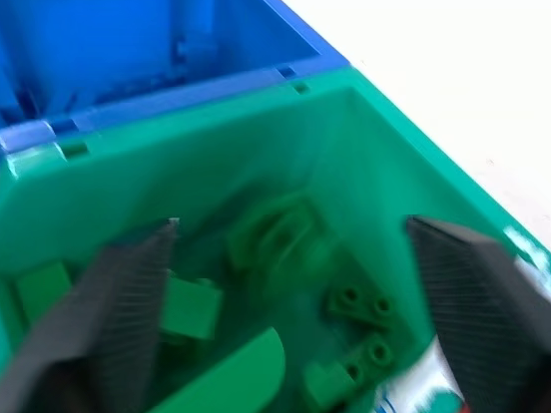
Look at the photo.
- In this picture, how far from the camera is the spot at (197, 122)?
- 5.7 inches
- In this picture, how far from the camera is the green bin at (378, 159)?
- 7.2 inches
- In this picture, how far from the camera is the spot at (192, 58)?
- 10.3 inches
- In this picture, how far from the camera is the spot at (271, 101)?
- 6.3 inches
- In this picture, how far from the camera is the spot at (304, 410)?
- 5.9 inches
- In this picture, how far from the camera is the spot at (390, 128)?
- 6.8 inches
